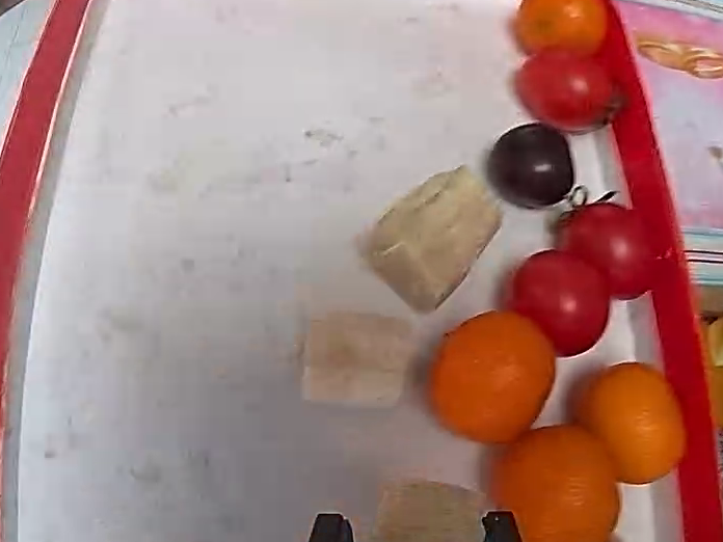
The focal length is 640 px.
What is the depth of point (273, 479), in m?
0.168
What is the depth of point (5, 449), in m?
0.149
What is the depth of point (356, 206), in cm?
19.6
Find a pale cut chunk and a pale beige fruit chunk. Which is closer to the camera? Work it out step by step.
Pale cut chunk: pixel (429, 531), depth ≈ 11.0 cm
Pale beige fruit chunk: pixel (359, 357), depth ≈ 15.9 cm
Compare the depths: 11.0 < 15.9
Closer to the camera: pale cut chunk
